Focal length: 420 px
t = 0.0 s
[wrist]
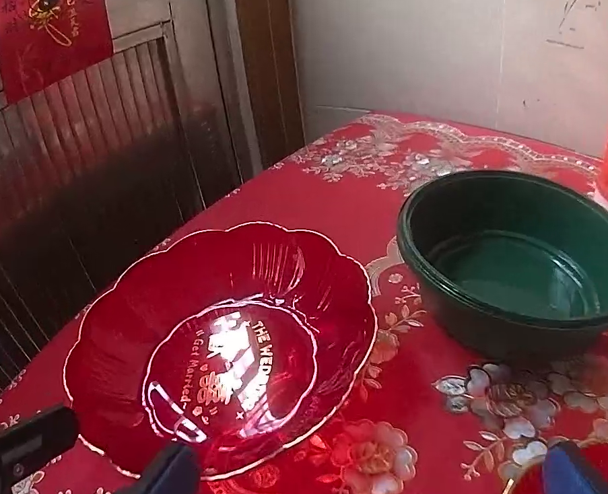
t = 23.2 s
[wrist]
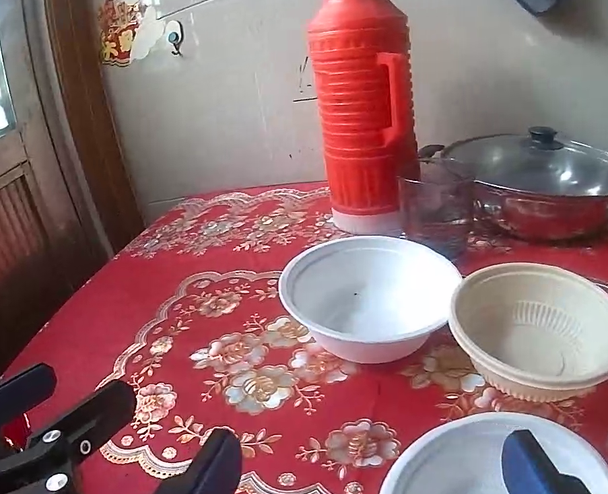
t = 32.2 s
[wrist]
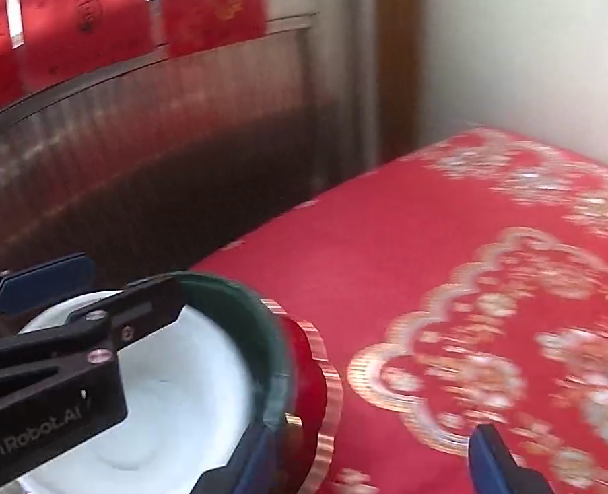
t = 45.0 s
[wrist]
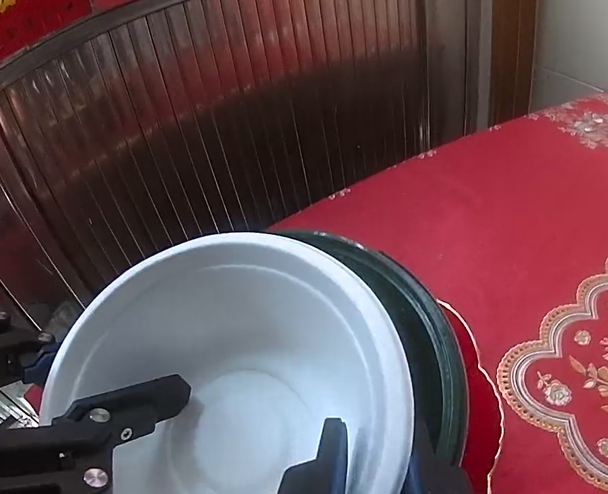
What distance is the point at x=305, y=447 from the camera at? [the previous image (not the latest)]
0.186 m
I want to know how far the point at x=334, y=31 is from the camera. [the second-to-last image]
0.676 m
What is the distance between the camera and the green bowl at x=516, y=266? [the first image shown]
0.304 m
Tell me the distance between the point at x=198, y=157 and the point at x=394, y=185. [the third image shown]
0.301 m
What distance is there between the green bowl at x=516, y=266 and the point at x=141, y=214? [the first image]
0.543 m
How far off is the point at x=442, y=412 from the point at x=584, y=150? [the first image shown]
0.481 m
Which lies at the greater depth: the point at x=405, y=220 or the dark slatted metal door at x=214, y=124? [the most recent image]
the dark slatted metal door at x=214, y=124
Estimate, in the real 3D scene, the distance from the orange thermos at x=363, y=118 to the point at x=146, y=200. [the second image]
0.633 m
